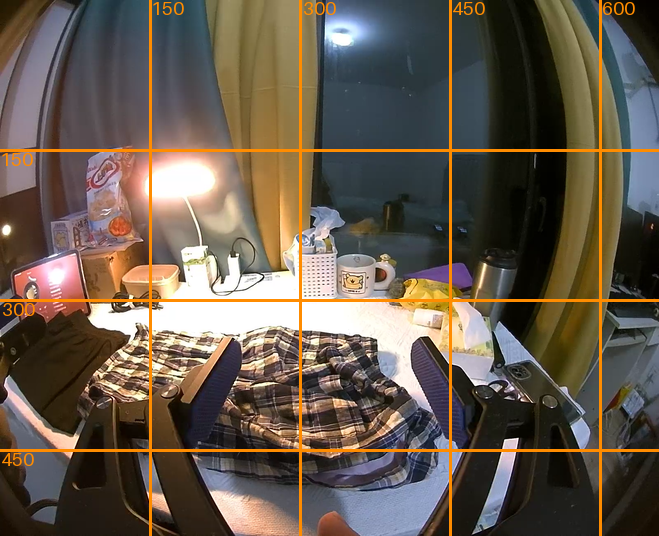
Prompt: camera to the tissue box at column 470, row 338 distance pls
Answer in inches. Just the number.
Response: 12.9

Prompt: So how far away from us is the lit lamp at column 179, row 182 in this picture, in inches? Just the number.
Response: 17.8

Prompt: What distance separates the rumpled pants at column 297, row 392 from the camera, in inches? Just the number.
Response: 10.8

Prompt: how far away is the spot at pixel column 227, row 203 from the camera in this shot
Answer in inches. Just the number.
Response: 21.4

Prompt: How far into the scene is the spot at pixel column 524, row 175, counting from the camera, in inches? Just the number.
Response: 27.4

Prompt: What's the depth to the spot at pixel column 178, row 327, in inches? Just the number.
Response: 17.8

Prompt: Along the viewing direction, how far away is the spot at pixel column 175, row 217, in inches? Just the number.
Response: 22.5

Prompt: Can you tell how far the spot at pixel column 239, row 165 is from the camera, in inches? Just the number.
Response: 21.2

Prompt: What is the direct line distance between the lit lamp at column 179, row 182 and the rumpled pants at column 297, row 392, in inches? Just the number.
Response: 18.6

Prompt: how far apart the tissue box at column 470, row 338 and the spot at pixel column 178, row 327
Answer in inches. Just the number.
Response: 21.4

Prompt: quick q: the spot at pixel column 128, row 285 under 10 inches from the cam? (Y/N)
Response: N

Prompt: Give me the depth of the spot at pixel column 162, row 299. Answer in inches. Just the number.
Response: 21.3

